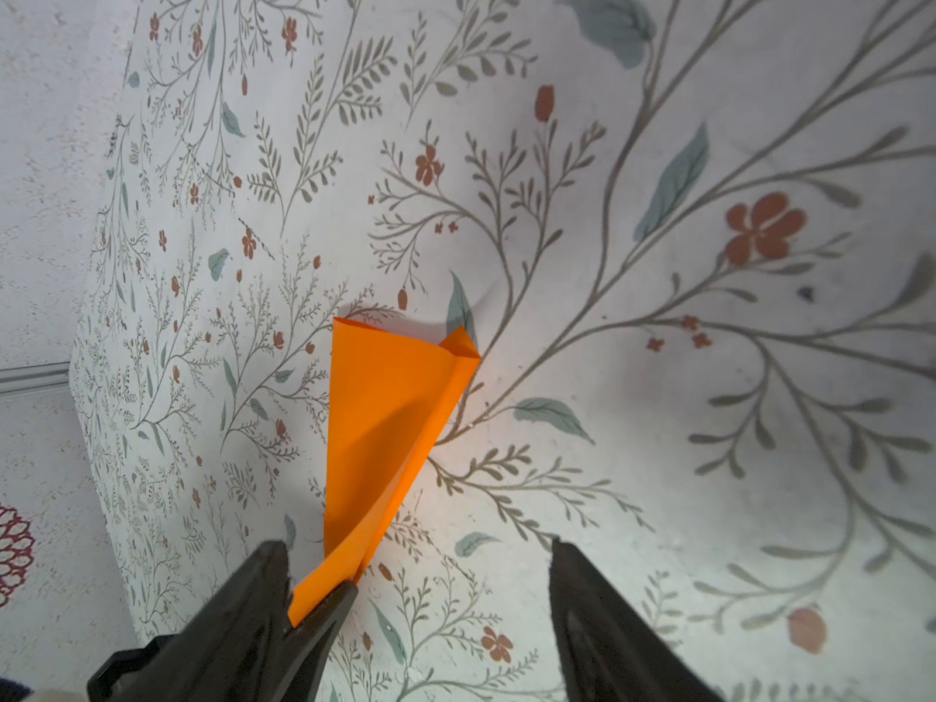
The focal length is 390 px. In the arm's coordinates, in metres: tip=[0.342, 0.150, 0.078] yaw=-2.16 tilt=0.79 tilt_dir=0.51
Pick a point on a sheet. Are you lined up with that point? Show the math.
Sheet: pixel (383, 425)
Going straight down, the gripper lands at: (532, 472)
Error right in the image ≈ -0.073 m
Error up in the image ≈ 0.001 m
Image right, in the arm's axes = (cos(yaw), sin(yaw)) = (cos(-2.16), sin(-2.16)) = (-0.556, -0.831)
Image up, in the arm's axes = (-sin(yaw), cos(yaw)) = (0.831, -0.556)
Move = error right × image right + error up × image up = -0.073 × (-0.556, -0.831) + 0.001 × (0.831, -0.556) = (0.041, 0.060) m
Goal = tip + move = (0.342, 0.150) + (0.041, 0.060) = (0.383, 0.210) m
Length of the move = √(0.041² + 0.060²) = 0.073 m
Lined up (within 0.02 m)? 0.073 ≥ 0.02, so no
